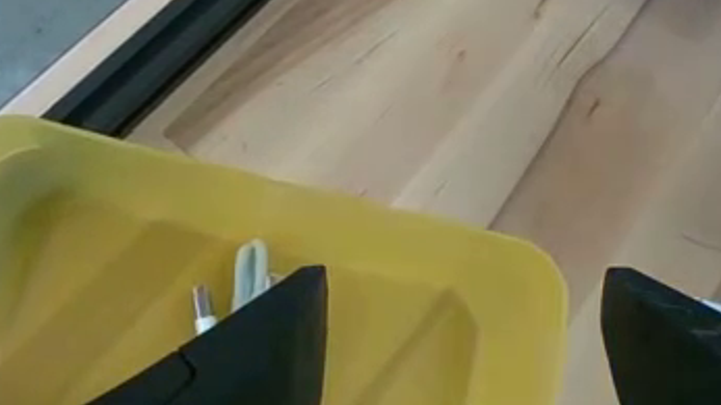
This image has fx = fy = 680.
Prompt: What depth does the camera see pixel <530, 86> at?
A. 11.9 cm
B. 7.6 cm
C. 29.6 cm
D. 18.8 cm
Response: C. 29.6 cm

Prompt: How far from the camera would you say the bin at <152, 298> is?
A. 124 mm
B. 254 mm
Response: B. 254 mm

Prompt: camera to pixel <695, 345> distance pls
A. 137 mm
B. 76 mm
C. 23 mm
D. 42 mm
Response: B. 76 mm

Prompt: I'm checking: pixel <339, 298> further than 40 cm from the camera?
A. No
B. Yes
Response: A. No

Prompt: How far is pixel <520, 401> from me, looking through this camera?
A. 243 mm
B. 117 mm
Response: A. 243 mm

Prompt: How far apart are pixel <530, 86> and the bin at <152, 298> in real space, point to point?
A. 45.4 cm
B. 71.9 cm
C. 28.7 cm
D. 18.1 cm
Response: D. 18.1 cm

